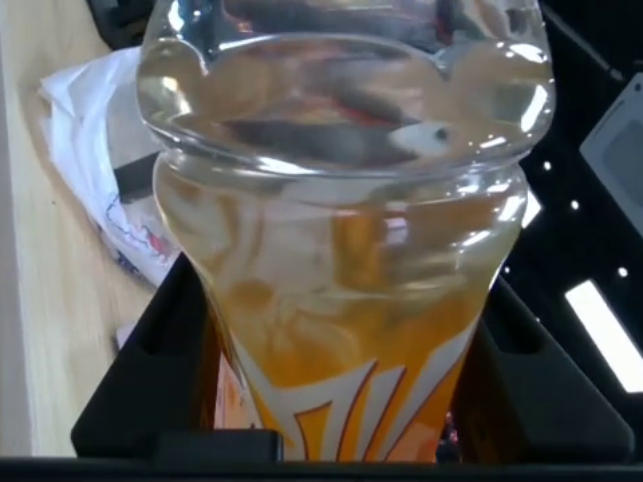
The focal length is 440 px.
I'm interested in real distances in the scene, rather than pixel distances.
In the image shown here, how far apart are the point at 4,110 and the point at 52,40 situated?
268mm

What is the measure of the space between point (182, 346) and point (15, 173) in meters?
0.39

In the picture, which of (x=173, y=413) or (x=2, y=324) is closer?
(x=173, y=413)

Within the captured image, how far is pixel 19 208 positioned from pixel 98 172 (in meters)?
0.13

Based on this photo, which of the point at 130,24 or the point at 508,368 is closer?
the point at 508,368

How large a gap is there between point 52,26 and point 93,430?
2.468ft

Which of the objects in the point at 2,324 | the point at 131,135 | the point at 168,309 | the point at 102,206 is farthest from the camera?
the point at 131,135

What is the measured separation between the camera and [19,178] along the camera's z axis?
374 millimetres

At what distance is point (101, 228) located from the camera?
0.47 metres

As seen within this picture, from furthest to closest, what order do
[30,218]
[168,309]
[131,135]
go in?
[131,135]
[30,218]
[168,309]

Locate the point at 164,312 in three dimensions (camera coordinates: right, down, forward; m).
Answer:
(-0.033, 0.015, 0.089)

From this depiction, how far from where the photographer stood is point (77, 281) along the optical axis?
40.0 centimetres

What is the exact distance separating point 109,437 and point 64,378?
32.5 cm

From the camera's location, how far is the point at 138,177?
555mm

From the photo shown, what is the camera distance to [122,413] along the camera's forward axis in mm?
68

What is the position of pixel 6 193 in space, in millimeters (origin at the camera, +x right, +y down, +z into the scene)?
(-271, -41, 355)

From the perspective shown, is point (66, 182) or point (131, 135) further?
point (131, 135)

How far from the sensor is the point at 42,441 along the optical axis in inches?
11.14

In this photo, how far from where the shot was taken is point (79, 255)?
1.380ft

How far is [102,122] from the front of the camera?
498 mm

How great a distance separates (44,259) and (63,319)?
0.06m

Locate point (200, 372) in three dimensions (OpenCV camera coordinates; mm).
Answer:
(-22, 24, 78)

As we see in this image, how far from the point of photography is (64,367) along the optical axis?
33.5 centimetres
